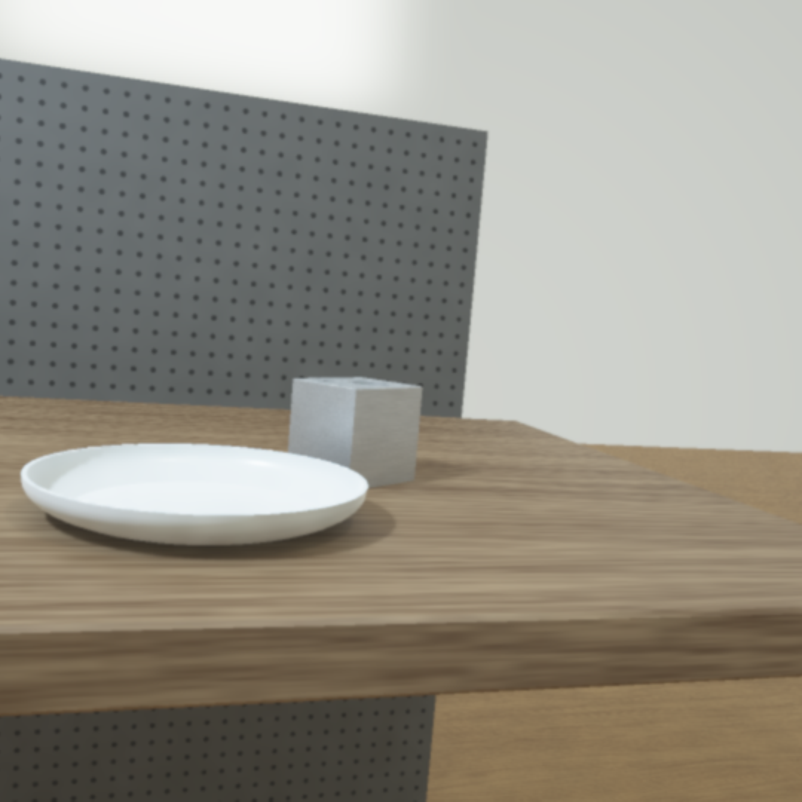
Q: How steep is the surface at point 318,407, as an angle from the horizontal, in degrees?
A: around 90 deg
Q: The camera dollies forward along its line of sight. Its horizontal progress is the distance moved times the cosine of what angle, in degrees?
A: around 6 deg
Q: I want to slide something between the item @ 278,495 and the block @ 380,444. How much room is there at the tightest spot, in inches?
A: around 0.9 inches
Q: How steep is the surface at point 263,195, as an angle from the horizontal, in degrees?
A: around 90 deg
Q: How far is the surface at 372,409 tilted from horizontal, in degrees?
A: around 90 deg
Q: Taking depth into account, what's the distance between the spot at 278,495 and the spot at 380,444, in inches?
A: around 3.2 inches
